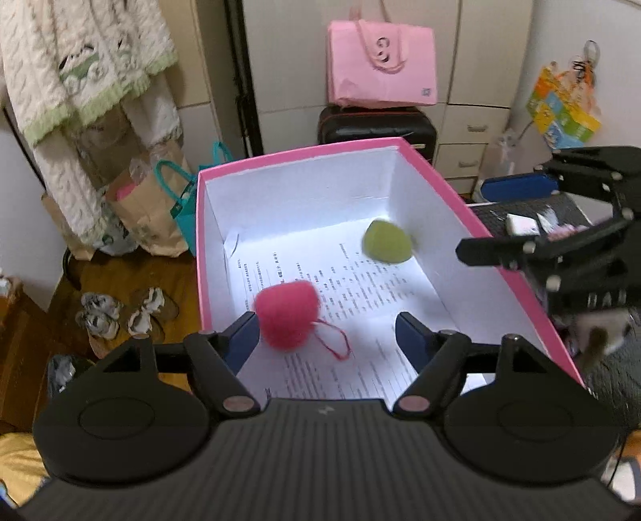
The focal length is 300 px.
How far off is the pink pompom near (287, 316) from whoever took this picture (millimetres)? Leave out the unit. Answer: 245
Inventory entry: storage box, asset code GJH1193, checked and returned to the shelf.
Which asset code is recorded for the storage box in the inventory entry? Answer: The recorded asset code is GJH1193.
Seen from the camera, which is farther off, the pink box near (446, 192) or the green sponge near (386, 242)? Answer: green sponge
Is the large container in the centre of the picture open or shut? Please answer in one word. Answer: Open
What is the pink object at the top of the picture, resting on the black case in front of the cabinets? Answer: It is a pink bag with handles.
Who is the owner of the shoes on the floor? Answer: The photo cannot show that.
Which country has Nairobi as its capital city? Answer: Nairobi is the capital city of Kenya.
